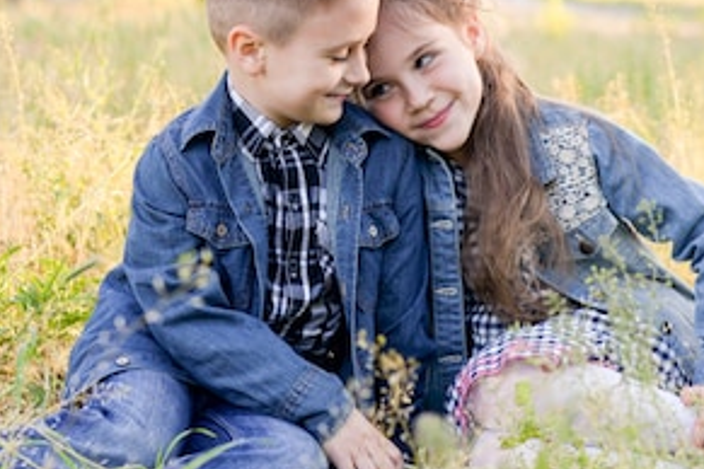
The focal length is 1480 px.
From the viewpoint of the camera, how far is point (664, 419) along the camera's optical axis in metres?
2.34

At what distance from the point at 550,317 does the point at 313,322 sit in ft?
1.65

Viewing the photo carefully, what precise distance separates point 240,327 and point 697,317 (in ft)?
3.05

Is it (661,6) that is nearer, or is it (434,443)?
(434,443)

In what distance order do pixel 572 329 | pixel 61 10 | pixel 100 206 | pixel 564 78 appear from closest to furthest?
pixel 572 329 < pixel 100 206 < pixel 564 78 < pixel 61 10

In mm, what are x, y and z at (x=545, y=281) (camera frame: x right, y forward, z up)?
(411, 3135, -100)

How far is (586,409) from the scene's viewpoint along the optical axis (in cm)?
252

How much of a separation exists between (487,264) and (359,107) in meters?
0.43

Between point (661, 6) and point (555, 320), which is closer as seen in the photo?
point (555, 320)

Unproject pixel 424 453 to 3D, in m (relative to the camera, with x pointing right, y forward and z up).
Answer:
(0.12, 2.50, -0.37)

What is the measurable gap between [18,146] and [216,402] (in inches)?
57.6

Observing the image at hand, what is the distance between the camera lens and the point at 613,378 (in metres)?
2.79

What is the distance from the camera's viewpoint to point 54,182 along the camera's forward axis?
4002 millimetres

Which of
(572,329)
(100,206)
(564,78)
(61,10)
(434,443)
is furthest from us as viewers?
(61,10)

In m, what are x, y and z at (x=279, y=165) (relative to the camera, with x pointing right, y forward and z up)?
(-0.15, 3.16, 0.15)

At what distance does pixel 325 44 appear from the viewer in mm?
2956

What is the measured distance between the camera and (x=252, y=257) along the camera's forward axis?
10.2ft

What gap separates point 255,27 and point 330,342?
0.70 meters

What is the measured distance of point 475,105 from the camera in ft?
10.2

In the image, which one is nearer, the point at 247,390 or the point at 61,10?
the point at 247,390

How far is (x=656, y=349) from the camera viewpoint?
9.88ft

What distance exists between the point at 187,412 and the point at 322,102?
2.27ft

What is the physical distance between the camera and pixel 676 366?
3054mm
